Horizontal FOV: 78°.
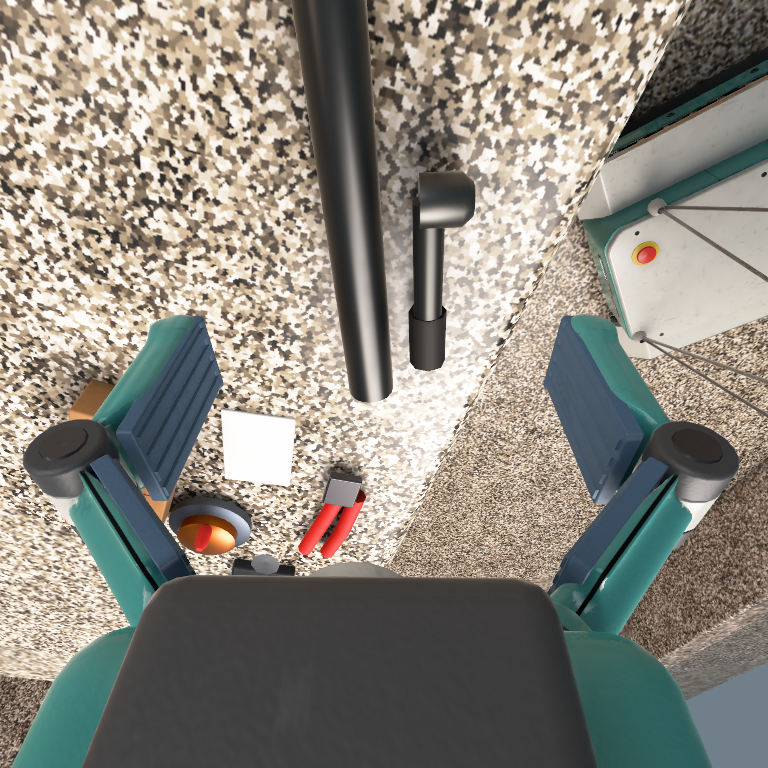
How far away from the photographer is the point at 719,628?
164.1cm

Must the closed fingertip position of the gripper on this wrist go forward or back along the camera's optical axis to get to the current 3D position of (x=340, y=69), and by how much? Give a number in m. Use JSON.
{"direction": "forward", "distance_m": 0.067}

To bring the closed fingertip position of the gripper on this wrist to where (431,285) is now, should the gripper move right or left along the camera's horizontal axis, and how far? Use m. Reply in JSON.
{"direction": "right", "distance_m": 0.028}

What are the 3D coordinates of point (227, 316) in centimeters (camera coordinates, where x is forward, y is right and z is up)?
(32.5, -10.8, 4.6)

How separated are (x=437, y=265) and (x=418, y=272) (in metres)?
0.012

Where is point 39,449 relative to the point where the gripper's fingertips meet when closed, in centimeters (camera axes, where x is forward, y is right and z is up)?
(-4.5, -6.5, -2.3)

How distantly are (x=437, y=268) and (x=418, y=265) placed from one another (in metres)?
0.011

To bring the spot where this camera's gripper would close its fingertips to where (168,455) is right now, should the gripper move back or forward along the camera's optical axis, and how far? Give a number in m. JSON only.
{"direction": "back", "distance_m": 0.026}

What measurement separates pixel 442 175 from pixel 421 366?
12.1 centimetres

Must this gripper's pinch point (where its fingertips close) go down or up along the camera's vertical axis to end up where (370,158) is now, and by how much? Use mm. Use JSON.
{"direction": "up", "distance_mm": 101}

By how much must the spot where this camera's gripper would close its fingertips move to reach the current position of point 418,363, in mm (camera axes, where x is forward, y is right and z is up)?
(177, 23, 4)

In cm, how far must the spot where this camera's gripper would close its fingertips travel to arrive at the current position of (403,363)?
21.5

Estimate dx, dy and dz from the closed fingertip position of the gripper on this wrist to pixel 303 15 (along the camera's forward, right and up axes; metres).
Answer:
(0.058, -0.032, 0.141)

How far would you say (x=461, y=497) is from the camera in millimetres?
1747

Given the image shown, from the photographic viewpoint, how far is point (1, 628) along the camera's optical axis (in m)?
0.667

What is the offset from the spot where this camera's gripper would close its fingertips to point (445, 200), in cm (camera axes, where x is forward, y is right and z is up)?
(9.9, 3.1, 8.1)

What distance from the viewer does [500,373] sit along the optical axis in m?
1.360

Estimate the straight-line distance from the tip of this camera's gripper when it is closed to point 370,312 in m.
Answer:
0.151

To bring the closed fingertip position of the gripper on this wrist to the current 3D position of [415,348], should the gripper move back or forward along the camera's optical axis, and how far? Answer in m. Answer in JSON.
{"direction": "forward", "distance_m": 0.171}

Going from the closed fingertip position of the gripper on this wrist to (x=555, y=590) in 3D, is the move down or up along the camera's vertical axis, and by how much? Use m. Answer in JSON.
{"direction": "down", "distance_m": 0.046}
